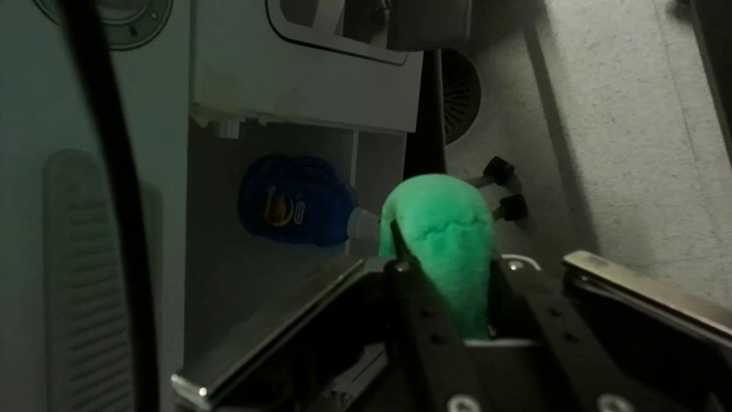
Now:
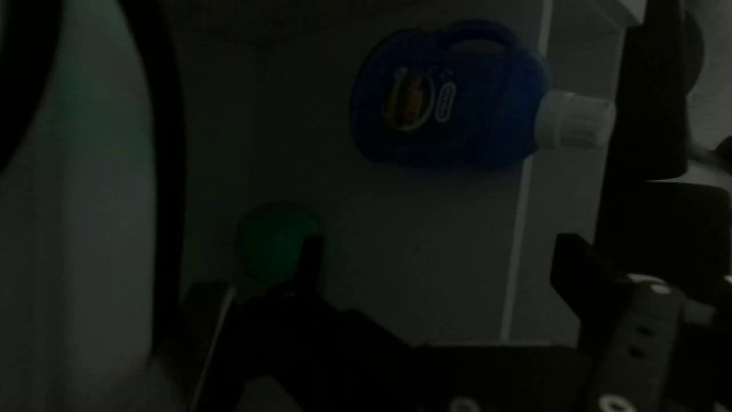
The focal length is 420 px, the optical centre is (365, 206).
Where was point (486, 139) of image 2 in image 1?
[323, 234]
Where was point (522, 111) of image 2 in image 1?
[341, 220]
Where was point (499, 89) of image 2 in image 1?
[328, 208]
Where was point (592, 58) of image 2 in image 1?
[389, 152]
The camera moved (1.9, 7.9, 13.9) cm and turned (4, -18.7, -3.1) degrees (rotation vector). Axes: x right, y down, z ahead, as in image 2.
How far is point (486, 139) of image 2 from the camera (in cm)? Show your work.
In image 1: (323, 234)
Lens distortion: small
With the camera's turn undone = (323, 234) rotated by (-4, 18.7, 3.1) degrees = (460, 266)
Shift in y = 266 − 139 = 127 px
Pixels from centre = 266 − 206 = 60 px
Depth = (focal length × move down − pixels from centre × move ahead) ÷ shift = (420 × 7.9 − 60 × 13.9) ÷ 127 = (3318 − 834) ÷ 127 = 2484 ÷ 127 = 19.6 cm
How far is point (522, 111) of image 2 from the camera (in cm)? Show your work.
In image 1: (341, 220)
Lens distortion: small
With the camera's turn undone = (341, 220) rotated by (-4, 18.7, 3.1) degrees = (480, 253)
Shift in y = 253 − 111 = 142 px
Pixels from centre = 253 − 206 = 47 px
Depth = (focal length × move down − pixels from centre × move ahead) ÷ shift = (420 × 7.9 − 47 × 13.9) ÷ 142 = (3318 − 653.3) ÷ 142 = 2664.7 ÷ 142 = 18.8 cm
